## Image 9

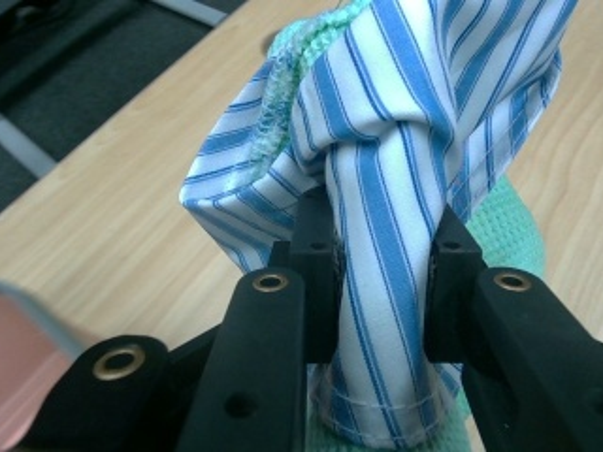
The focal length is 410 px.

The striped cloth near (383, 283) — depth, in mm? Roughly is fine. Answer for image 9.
82 mm
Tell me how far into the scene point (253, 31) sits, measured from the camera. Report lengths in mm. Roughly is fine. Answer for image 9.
417 mm
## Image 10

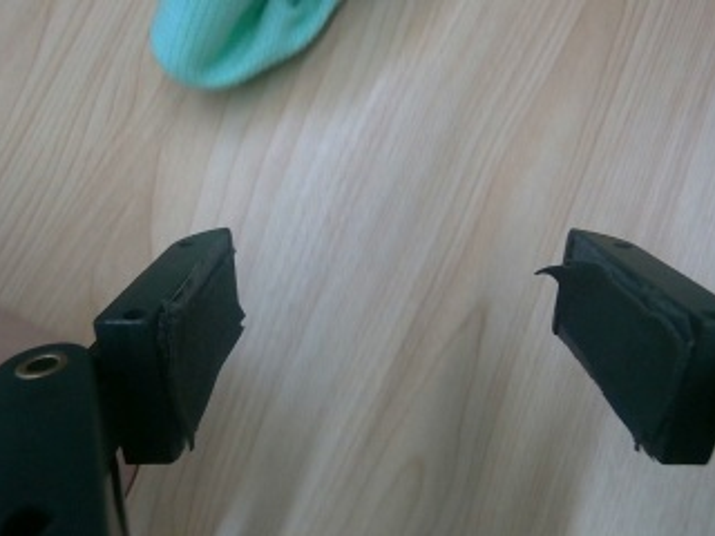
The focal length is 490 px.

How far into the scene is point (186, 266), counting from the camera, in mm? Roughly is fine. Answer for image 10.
86 mm
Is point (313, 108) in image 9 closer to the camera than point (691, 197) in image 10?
yes
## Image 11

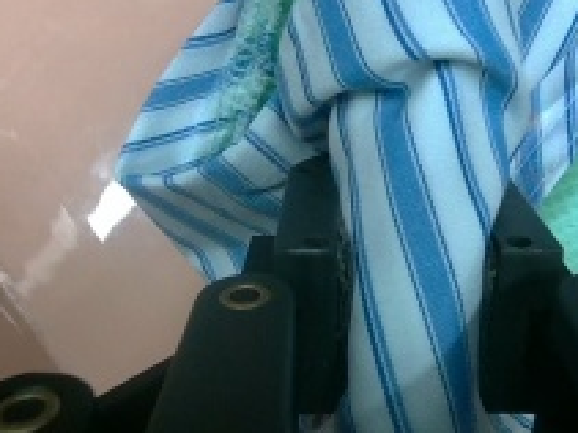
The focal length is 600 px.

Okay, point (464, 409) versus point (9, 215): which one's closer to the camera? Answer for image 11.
point (464, 409)
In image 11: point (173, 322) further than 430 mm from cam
no
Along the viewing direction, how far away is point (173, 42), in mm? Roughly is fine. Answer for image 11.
177 mm
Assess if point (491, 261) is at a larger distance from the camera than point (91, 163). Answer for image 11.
no
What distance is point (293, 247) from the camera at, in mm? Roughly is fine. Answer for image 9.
83 mm
